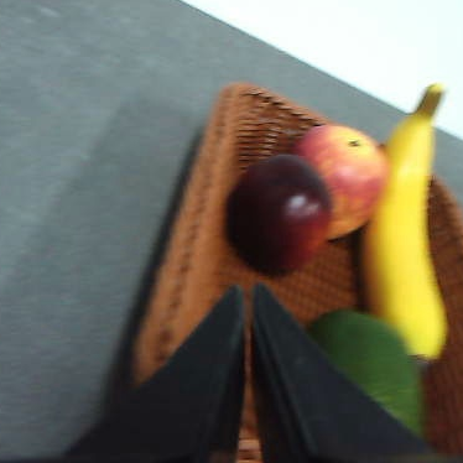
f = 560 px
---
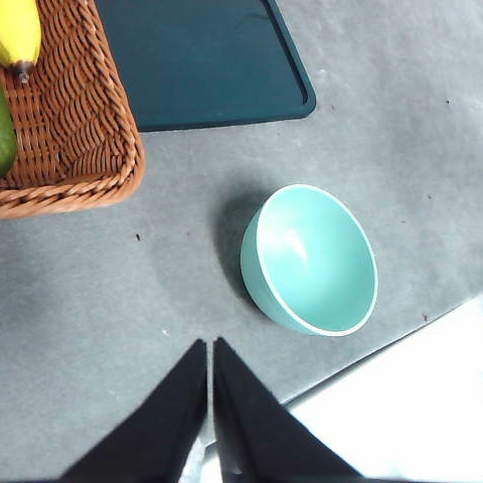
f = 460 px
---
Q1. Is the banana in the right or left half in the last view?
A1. Left.

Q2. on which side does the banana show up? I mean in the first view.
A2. Right.

